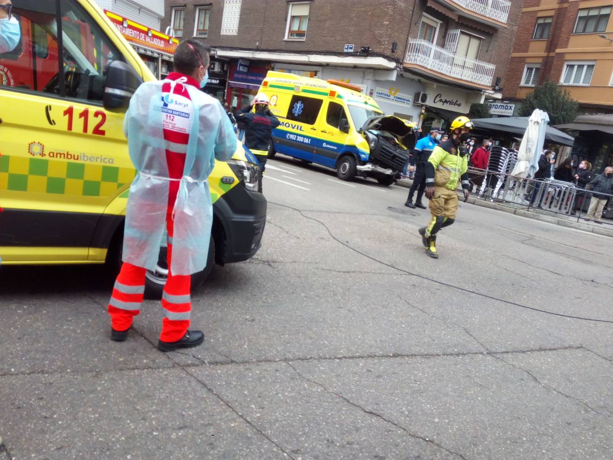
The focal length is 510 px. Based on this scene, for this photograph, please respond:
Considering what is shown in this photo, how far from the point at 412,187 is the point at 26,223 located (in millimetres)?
9136

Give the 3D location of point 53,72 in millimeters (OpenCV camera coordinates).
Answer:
(-1685, -1045, 3408)

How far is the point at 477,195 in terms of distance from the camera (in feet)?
52.9

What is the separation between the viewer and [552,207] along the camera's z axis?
14391 millimetres

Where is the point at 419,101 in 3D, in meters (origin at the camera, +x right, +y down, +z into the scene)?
(5.51, -6.29, 24.97)

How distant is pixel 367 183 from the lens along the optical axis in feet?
50.8

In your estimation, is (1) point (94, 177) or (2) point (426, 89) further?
(2) point (426, 89)

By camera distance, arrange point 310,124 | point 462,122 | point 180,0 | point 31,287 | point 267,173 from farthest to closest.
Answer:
point 180,0 > point 310,124 > point 267,173 > point 462,122 > point 31,287

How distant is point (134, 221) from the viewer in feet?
10.1

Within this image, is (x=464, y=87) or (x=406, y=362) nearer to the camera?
(x=406, y=362)

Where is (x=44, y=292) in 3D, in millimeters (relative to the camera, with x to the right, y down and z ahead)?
(-1960, 470, 3830)

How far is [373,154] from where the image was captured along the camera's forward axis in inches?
565

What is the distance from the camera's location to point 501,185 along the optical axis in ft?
50.6

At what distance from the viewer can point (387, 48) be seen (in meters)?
21.9

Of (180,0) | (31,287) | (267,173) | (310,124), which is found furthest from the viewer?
(180,0)

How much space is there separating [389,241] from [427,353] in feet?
12.3

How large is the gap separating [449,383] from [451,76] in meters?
24.0

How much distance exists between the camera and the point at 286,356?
3473mm

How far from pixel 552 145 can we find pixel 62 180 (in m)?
25.1

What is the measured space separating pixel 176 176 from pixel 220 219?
0.92 metres

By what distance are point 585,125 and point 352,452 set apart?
2320 cm

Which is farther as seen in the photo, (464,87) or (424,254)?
(464,87)

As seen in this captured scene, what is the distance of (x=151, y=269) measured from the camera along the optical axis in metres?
3.26
